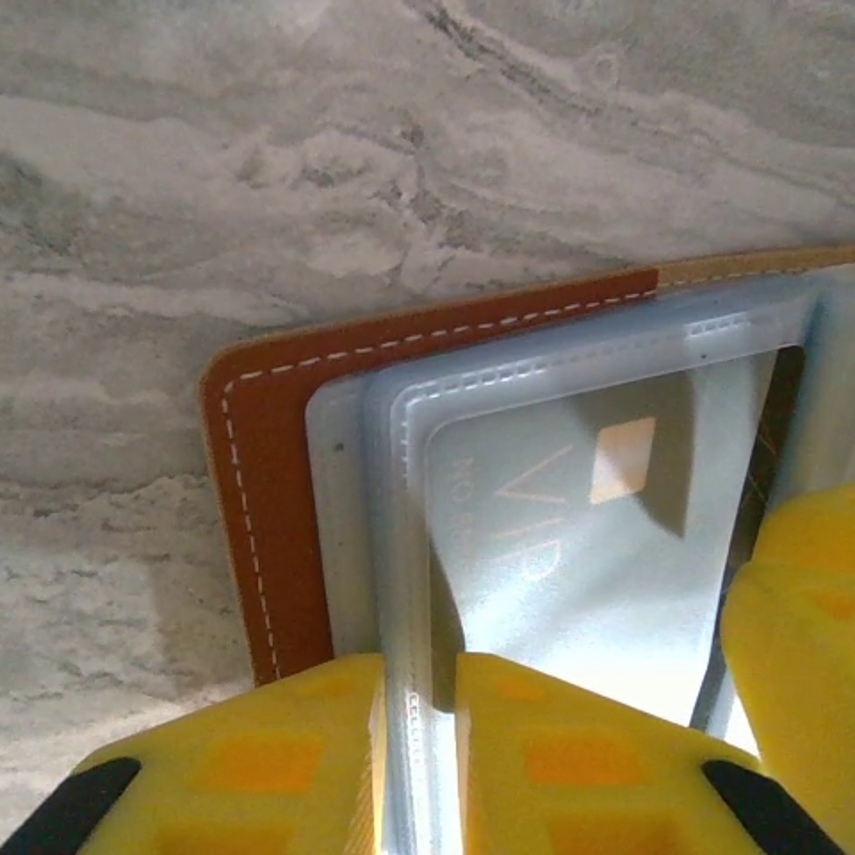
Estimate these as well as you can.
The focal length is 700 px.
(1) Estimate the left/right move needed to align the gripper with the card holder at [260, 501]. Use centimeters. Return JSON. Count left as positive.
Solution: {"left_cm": 1.8}
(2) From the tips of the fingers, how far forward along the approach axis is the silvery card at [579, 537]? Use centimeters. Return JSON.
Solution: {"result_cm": 0.8}
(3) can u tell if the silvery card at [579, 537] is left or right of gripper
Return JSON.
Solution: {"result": "right"}
